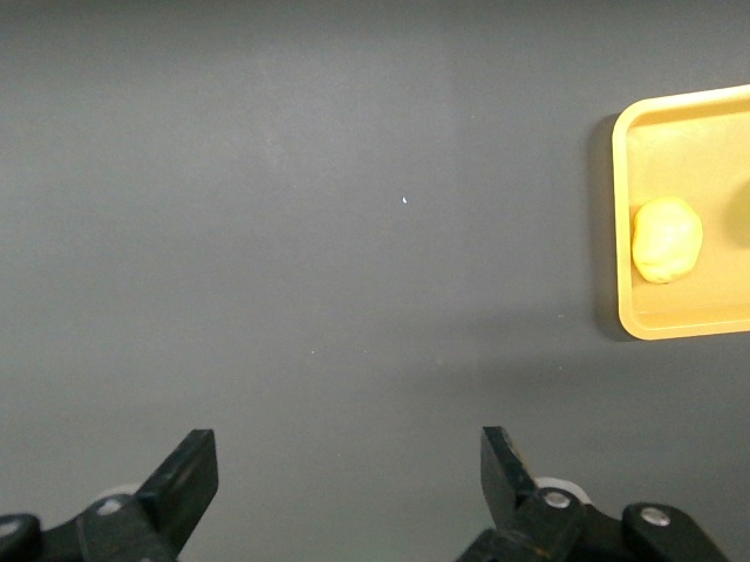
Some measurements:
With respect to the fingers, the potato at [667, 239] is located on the right.
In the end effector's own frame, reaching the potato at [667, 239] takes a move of 30.9 cm right, 8.4 cm up and 31.2 cm forward.
